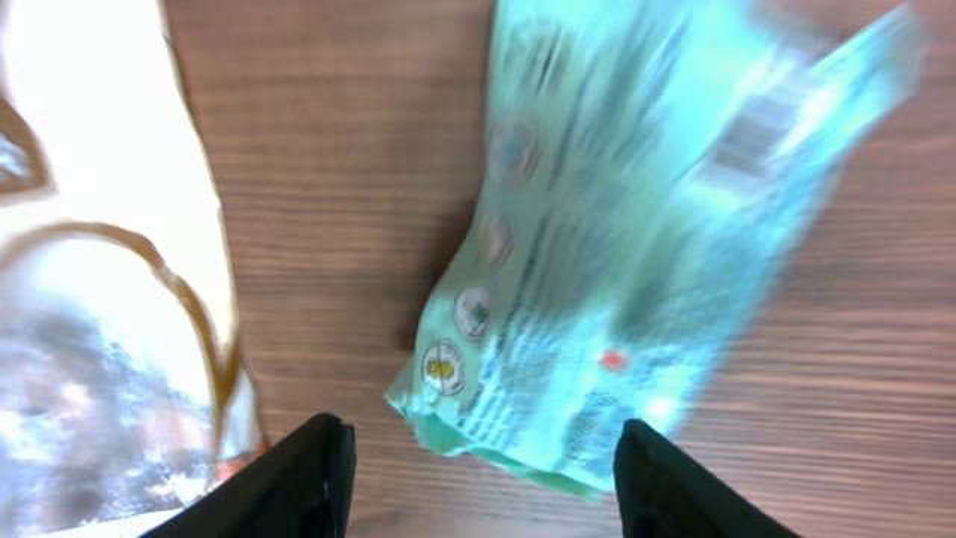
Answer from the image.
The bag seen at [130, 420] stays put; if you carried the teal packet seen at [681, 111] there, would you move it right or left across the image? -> left
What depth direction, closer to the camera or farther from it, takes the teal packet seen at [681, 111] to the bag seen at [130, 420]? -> farther
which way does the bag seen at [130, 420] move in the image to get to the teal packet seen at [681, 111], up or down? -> up
